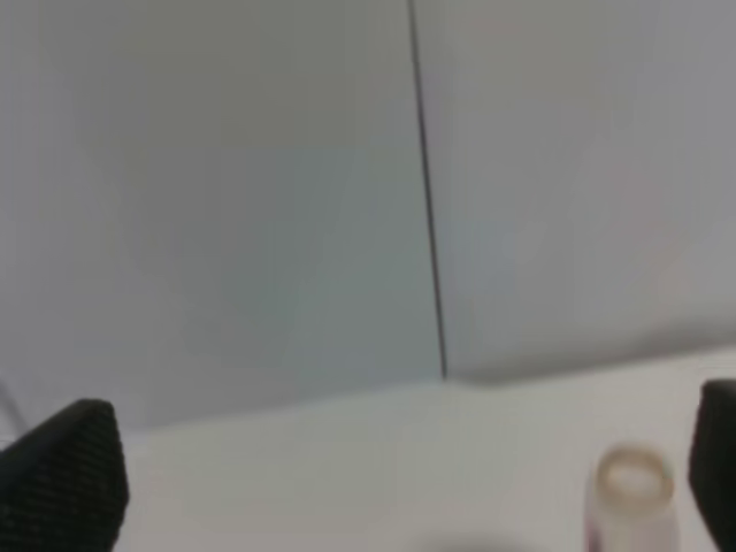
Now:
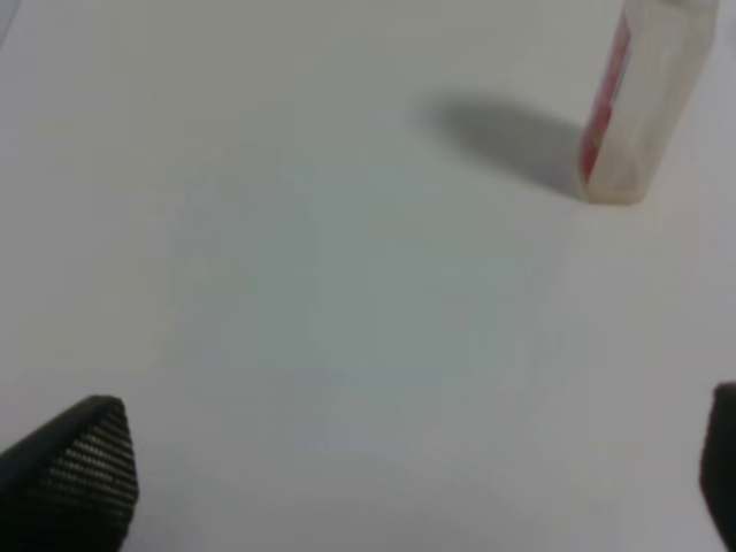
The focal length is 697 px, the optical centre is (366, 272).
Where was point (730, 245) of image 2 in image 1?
out of view
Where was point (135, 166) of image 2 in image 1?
out of view
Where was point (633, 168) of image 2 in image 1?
out of view
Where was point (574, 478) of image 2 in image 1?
out of view
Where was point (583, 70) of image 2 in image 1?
[551, 503]
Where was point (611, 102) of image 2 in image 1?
out of view
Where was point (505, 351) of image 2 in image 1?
out of view
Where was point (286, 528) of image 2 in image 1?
out of view
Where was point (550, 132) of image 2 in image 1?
out of view
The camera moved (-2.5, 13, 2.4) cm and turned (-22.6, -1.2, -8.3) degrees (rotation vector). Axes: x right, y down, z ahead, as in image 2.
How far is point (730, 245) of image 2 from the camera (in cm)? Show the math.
Same point in image 1: out of view, so can't triangulate
Depth: about 43.1 cm
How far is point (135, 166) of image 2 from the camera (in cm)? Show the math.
Same point in image 1: out of view, so can't triangulate
Depth: about 47.4 cm
